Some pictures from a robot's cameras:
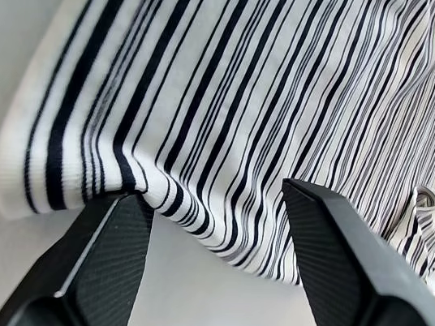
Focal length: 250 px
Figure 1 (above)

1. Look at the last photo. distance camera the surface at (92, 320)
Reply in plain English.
It's about 2.3 inches away.
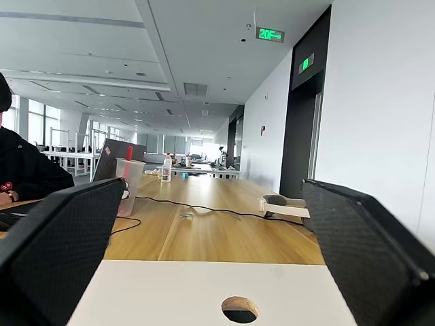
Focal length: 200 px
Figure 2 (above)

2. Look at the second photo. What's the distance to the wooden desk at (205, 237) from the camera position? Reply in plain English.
About 19.9 inches from the camera.
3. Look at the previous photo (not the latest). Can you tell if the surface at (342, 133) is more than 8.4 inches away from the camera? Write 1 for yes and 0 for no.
0
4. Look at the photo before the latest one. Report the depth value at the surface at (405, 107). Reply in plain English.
About 8.4 inches.
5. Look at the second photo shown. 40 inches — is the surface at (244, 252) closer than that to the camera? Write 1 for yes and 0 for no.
1
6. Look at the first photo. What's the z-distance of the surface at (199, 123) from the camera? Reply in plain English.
3.9 inches or so.
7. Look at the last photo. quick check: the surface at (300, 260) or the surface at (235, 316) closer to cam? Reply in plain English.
The surface at (235, 316) is nearer the lens.
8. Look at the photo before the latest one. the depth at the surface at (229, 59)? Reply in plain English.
4.0 inches.
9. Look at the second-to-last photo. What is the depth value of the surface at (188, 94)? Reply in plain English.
3.7 inches from the camera.
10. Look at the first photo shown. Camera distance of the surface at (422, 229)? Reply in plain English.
Around 10.9 inches.
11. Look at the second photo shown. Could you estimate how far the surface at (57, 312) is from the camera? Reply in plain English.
I'd estimate 2.1 inches.
